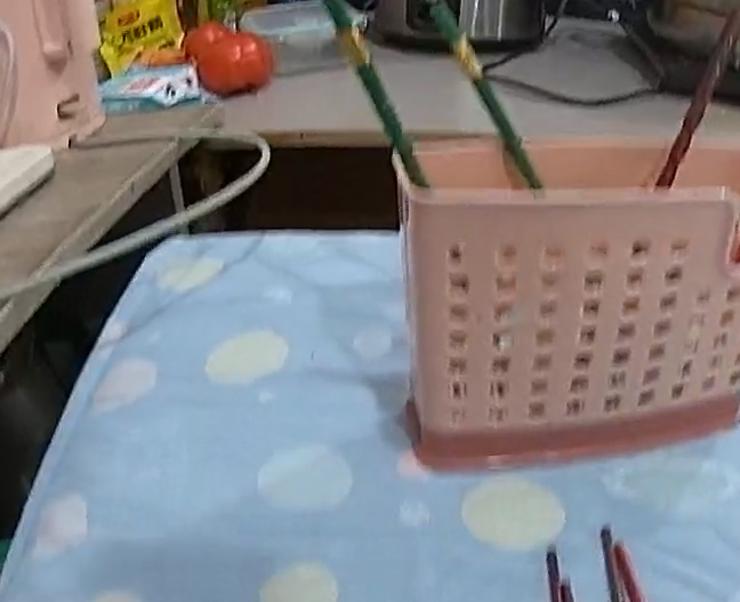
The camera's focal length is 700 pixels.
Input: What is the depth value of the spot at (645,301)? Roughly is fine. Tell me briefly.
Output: 291 millimeters, roughly.
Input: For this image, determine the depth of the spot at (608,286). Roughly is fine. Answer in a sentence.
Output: It's about 286 millimeters away.
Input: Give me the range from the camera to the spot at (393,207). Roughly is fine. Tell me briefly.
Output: Estimated at 834 millimeters.
